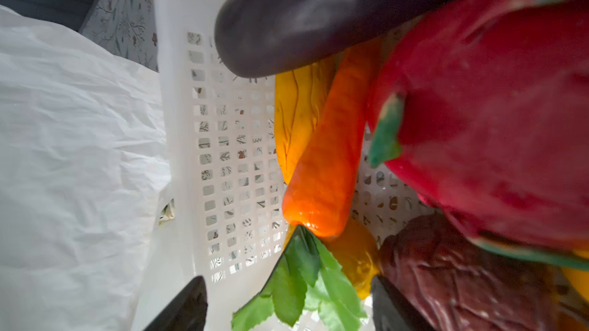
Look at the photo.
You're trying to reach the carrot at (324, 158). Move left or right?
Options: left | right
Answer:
right
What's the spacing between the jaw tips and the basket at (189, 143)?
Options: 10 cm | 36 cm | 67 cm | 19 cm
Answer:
10 cm
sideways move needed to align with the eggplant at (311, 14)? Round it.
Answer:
right 1 cm
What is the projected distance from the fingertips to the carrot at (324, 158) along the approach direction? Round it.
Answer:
5 cm
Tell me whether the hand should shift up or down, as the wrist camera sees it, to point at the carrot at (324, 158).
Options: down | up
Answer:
up
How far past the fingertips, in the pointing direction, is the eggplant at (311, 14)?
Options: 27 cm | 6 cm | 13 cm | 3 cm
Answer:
6 cm
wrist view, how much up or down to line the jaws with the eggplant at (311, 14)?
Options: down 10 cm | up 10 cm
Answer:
up 10 cm
